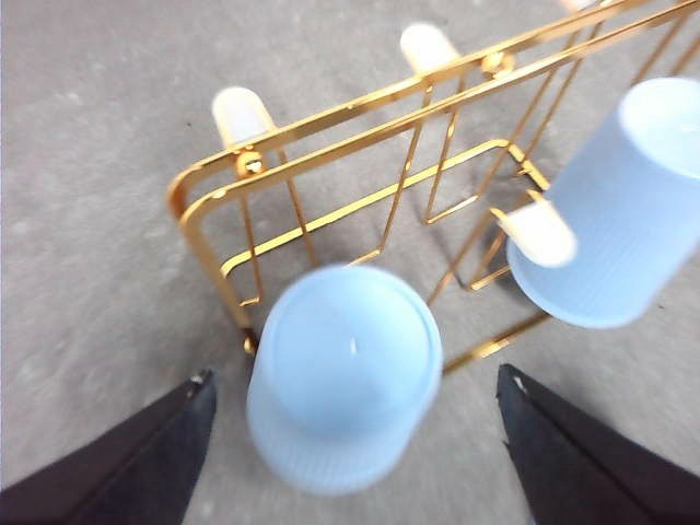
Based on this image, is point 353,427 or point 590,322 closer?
point 353,427

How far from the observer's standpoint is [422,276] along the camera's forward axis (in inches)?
12.85

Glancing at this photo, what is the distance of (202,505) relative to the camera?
268 mm

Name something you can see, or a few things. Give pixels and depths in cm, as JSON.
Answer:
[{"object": "white-tipped prong", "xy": [536, 235], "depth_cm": 17.8}]

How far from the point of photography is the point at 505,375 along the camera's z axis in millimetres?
118

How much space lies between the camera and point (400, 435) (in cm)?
16.3

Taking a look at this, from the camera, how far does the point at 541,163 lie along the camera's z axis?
0.366 m

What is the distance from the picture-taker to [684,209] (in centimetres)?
19.7

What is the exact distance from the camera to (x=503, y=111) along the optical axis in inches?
15.13

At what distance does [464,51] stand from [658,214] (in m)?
0.258

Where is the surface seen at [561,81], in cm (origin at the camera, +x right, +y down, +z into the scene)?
(16.2, -14.5, 39.9)

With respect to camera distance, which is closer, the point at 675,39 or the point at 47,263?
the point at 47,263

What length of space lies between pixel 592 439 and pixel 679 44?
46.1 centimetres

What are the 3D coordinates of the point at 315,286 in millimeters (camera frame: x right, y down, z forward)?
(-14, 7, 162)

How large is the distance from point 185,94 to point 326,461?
0.999ft

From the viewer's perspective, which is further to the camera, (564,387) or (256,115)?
(564,387)

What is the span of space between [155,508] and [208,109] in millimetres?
327

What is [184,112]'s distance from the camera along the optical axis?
0.368 meters
